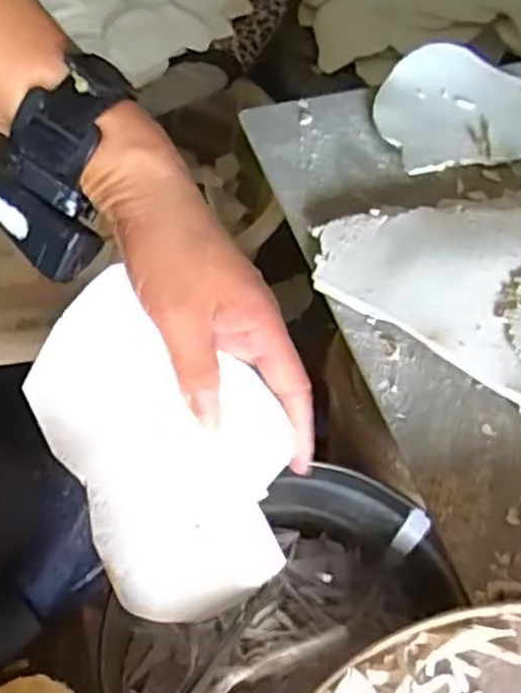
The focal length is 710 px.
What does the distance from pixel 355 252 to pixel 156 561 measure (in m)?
0.256

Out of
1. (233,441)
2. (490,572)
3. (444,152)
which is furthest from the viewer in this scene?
(444,152)

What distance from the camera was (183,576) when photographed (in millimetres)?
306

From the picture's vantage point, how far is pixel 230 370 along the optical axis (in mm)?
338

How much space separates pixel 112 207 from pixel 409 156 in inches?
11.59

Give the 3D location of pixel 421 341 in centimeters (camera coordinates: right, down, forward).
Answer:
(10.2, -0.3, 44.9)

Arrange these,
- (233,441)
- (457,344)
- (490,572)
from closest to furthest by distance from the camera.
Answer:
(233,441) → (490,572) → (457,344)

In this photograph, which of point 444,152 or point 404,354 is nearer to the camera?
point 404,354

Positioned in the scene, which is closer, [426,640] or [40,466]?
[426,640]

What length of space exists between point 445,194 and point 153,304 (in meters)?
0.296

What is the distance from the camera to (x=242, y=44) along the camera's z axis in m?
1.032

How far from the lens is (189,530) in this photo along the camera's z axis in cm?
31.6

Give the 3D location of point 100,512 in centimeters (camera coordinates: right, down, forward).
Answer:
(-7.2, 7.5, 31.7)

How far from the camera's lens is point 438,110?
57.3cm

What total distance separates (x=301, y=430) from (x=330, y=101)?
1.133 feet

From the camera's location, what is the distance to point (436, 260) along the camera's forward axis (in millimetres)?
469

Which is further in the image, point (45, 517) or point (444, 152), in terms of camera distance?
point (444, 152)

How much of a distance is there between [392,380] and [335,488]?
0.713 feet

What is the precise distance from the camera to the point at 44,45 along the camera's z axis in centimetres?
29.6

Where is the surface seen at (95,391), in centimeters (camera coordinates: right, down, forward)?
(-7.8, 2.2, 33.6)

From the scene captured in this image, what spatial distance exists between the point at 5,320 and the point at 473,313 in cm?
60.2

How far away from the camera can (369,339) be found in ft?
1.513

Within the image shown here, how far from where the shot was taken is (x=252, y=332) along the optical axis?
1.052 ft
